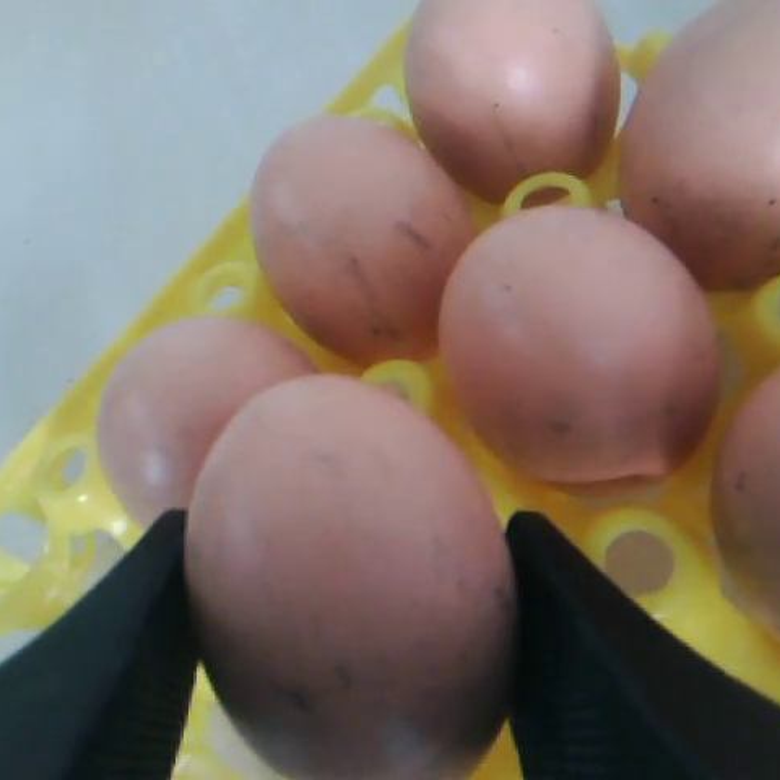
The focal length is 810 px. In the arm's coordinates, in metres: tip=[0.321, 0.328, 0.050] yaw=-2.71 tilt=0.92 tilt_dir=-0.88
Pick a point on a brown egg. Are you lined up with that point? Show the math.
Brown egg: pixel (348, 569)
Going straight down, the gripper lands at: (358, 587)
Gap right in the image ~ 0.010 m
Gap up in the image ~ -0.007 m (as if seen from straight overhead; perspective puts the point's pixel above the landing spot)
Image right, in the arm's axes = (cos(yaw), sin(yaw)) = (cos(-2.71), sin(-2.71)) = (-0.908, -0.418)
Image up, in the arm's axes = (-sin(yaw), cos(yaw)) = (0.418, -0.908)
Move = gap right * image right + gap up * image up = 0.010 * (-0.908, -0.418) + (-0.007) * (0.418, -0.908) = (-0.012, 0.002) m
Target = tip + move = (0.321, 0.328) + (-0.012, 0.002) = (0.309, 0.330) m
Distance to move = sqrt((-0.012)**2 + 0.002**2) = 0.012 m
Lined up (within 0.02 m)? 0.012 < 0.02, so yes
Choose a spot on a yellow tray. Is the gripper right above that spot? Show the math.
Yellow tray: pixel (21, 561)
Going straight down, the gripper lands at: (358, 587)
Gap right in the image ~ -0.092 m
Gap up in the image ~ 0.023 m
Image right, in the arm's axes = (cos(yaw), sin(yaw)) = (cos(-2.71), sin(-2.71)) = (-0.908, -0.418)
Image up, in the arm's axes = (-sin(yaw), cos(yaw)) = (0.418, -0.908)
Move = gap right * image right + gap up * image up = -0.092 * (-0.908, -0.418) + 0.023 * (0.418, -0.908) = (0.093, 0.018) m
Target = tip + move = (0.321, 0.328) + (0.093, 0.018) = (0.414, 0.346) m
Distance to move = sqrt(0.093**2 + 0.018**2) = 0.095 m
Lined up (within 0.02 m)? 0.095 >= 0.02, so no
